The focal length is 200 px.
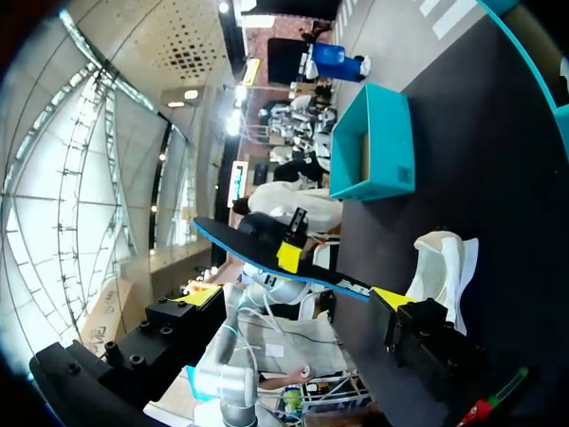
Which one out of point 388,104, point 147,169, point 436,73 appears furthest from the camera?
point 147,169

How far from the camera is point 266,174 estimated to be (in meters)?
6.443

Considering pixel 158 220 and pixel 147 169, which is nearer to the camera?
pixel 147 169

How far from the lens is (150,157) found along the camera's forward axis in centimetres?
483.5

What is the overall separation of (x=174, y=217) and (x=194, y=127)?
3.083 m

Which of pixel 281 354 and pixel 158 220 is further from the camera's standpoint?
pixel 158 220

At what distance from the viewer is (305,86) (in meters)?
4.469

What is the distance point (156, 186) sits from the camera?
203.46 inches

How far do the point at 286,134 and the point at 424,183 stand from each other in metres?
4.812

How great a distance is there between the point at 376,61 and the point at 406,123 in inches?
101.04

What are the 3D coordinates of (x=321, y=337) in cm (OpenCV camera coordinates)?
(19.5, 67.2, 92.3)

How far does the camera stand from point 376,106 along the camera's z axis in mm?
427

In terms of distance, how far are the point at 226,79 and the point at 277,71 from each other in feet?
5.452

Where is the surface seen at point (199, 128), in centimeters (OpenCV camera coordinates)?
(-287.8, -284.4, 586.2)

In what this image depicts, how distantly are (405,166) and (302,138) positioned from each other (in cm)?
487.6

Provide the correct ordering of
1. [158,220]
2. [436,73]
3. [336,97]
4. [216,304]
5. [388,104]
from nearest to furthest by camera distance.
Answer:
[216,304] → [436,73] → [388,104] → [336,97] → [158,220]

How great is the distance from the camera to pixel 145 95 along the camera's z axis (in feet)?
13.173

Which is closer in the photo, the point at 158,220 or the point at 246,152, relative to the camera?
the point at 158,220

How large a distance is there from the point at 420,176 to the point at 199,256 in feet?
24.624

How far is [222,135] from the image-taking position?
6.216 metres

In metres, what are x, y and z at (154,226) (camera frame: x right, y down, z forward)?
(-3.974, 0.360, 5.137)

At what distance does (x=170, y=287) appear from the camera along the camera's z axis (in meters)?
5.371

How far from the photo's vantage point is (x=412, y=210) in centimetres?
43.8
